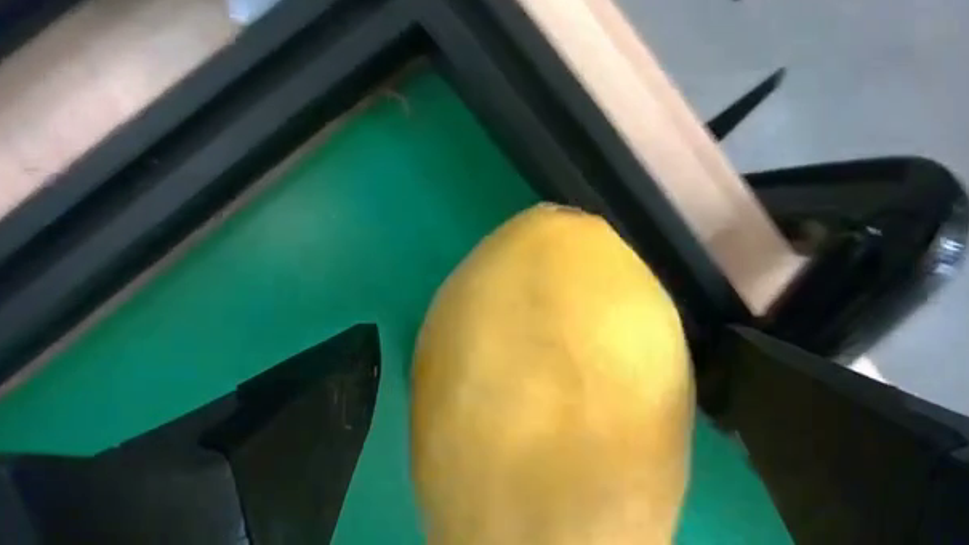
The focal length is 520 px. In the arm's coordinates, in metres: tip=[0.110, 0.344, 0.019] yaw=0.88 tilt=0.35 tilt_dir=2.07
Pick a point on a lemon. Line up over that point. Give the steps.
Lemon: pixel (551, 387)
Where the gripper would land: (555, 351)
Offset right in the picture ≈ -0.006 m
Offset up in the picture ≈ -0.001 m
Picture right, in the arm's axes = (cos(yaw), sin(yaw)) = (cos(0.88), sin(0.88)) = (0.637, 0.771)
Picture up, in the arm's axes = (-sin(yaw), cos(yaw)) = (-0.771, 0.637)
Move = offset right * picture right + offset up * picture up = -0.006 * (0.637, 0.771) + (-0.001) * (-0.771, 0.637) = (-0.003, -0.005) m
New position = tip + move = (0.110, 0.344) + (-0.003, -0.005) = (0.107, 0.339) m
Length of the move = sqrt((-0.003)^2 + (-0.005)^2) = 0.006 m
Lined up before moving (within 0.02 m)? 0.006 < 0.02, so yes
